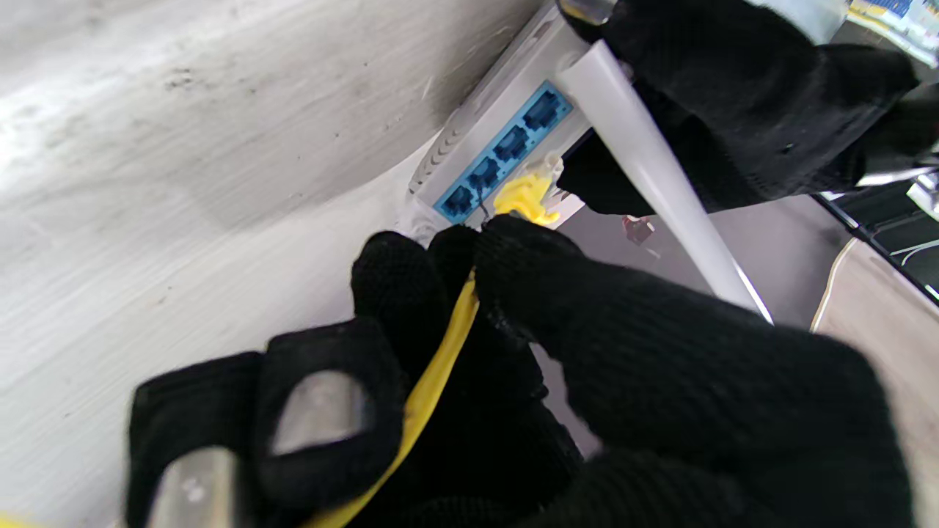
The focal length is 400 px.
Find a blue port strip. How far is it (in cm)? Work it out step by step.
Pixel: (546, 108)
Edge pixels: (489, 143), (516, 167)
Apparent size = sqrt((516 - 489)^2 + (167 - 143)^2) = 36 px
Physical size: about 1.3 cm
Depth = focal length * physical size / apparent size = 400 * 1.3 / 36 = 14.4 cm
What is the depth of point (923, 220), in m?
3.610
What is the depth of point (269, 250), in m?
0.206
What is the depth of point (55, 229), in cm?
10.6
